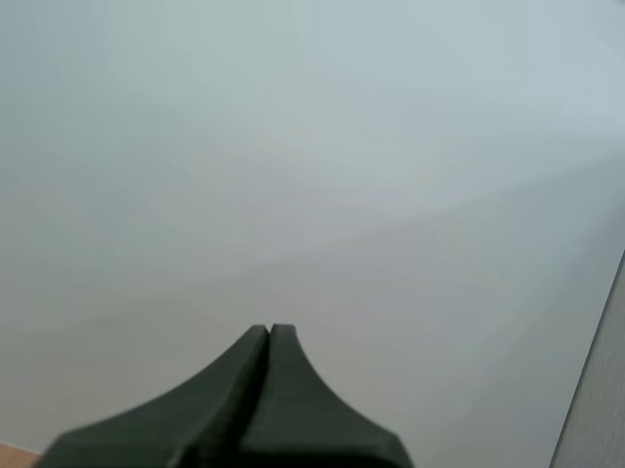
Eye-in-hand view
[request] The spot at (475, 370) — depth? Roughly is fine.
[reply] 48 cm
[request] How far off is the spot at (434, 110) from the spot at (463, 122)? Roughly is fine.
[reply] 4 cm
[request] Work out how far the spot at (284, 296) is from the camera's viewpoint. Roughly is fine.
[reply] 46 cm
[request] Tell me the distance from the viewpoint to the spot at (463, 122). Roughly is fine.
[reply] 47 cm
[request] Quick sanity check: the spot at (434, 110) more than 83 cm out from the camera?
[reply] nope
[request] Is the camera more than 20 cm away from the spot at (97, 31)?
[reply] yep
[request] Where along the depth axis is the spot at (462, 333), counting from the camera? Roughly is fine.
[reply] 48 cm
